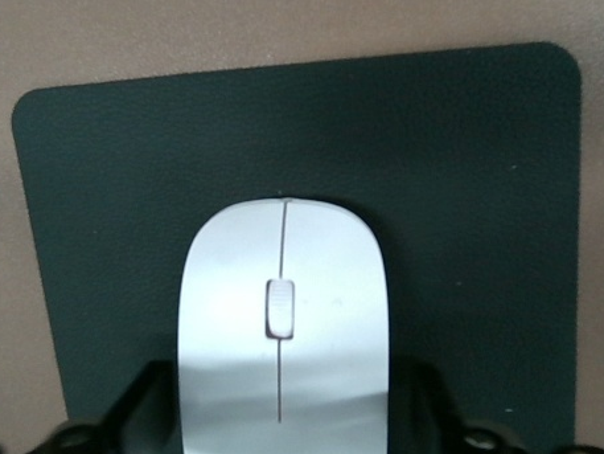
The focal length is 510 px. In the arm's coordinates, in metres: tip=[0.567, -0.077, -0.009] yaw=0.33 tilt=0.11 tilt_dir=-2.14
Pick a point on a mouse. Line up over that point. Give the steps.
Mouse: pixel (286, 336)
Going straight down, the gripper lands at: (291, 400)
Offset right in the picture: about 0.002 m
Offset up in the picture: about 0.032 m
Picture right, in the arm's axes = (cos(yaw), sin(yaw)) = (cos(0.33), sin(0.33)) = (0.946, 0.324)
Picture up, in the arm's axes = (-sin(yaw), cos(yaw)) = (-0.324, 0.946)
Move = offset right * picture right + offset up * picture up = 0.002 * (0.946, 0.324) + 0.032 * (-0.324, 0.946) = (-0.008, 0.031) m
Goal = tip + move = (0.567, -0.077) + (-0.008, 0.031) = (0.559, -0.046) m
Length of the move = sqrt((-0.008)^2 + 0.031^2) = 0.032 m
Lined up already (within 0.02 m)? 0.032 >= 0.02, so no
